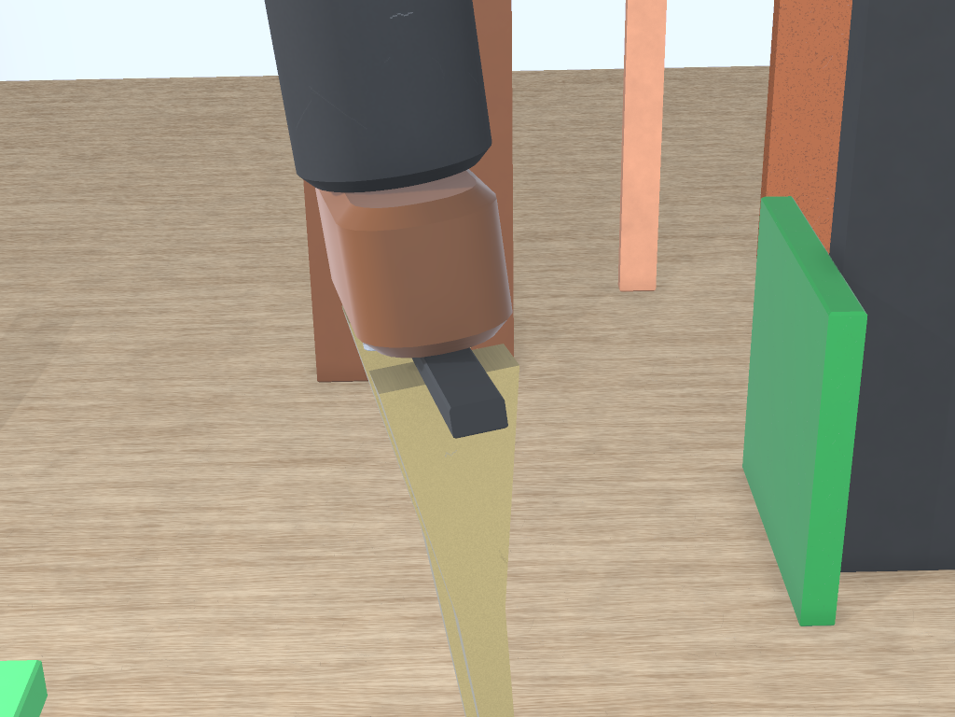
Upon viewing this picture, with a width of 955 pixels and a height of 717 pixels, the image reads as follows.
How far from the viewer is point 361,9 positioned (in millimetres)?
279

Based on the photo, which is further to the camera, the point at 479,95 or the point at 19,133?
the point at 19,133

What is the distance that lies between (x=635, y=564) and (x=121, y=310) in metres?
1.471

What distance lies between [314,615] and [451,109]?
1985 millimetres

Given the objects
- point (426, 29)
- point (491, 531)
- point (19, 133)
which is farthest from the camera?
point (19, 133)

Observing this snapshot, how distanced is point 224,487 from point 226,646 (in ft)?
1.519

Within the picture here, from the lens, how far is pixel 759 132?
173.87 inches

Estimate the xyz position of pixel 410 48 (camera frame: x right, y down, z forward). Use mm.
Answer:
(-13, -59, 283)

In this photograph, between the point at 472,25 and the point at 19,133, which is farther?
the point at 19,133

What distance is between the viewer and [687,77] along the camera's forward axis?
500.7 centimetres

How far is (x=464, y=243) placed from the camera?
0.918 feet

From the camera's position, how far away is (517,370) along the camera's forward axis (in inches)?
11.58

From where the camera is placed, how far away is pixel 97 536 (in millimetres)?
2424

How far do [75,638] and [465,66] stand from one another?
79.71 inches

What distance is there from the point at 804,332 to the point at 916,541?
418 millimetres

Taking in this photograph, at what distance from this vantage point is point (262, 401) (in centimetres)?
285.6

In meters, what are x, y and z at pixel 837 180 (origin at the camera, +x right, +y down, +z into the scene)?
(0.511, -0.252, 2.091)

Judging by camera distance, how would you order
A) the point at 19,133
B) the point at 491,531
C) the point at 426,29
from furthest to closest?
the point at 19,133, the point at 491,531, the point at 426,29

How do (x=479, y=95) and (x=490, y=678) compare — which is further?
(x=490, y=678)

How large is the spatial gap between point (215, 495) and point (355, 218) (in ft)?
7.583

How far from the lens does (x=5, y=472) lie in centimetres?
262.0

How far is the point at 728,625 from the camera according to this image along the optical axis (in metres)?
2.172

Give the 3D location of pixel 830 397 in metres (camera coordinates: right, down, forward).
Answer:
(0.479, 0.053, 2.003)
